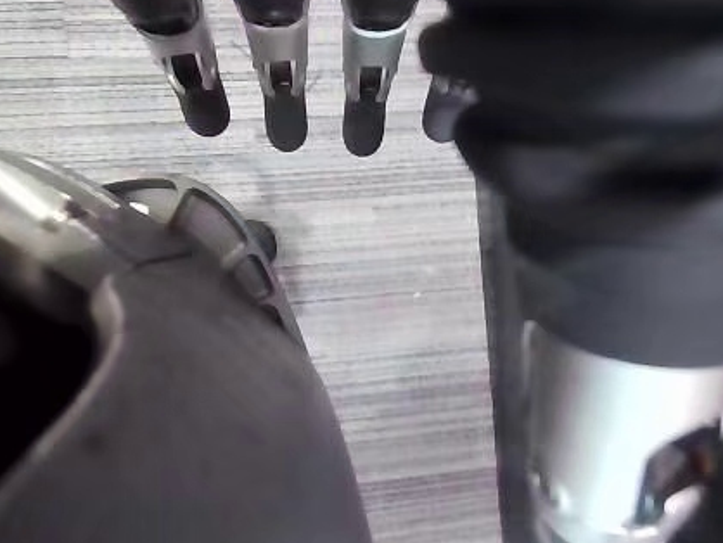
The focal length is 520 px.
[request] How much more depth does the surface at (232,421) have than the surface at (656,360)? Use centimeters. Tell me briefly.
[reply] Approximately 3.8 centimeters.
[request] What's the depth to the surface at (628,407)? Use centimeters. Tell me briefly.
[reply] Roughly 7.7 centimeters from the viewpoint.
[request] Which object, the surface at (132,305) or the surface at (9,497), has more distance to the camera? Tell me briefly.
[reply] The surface at (132,305), by depth.
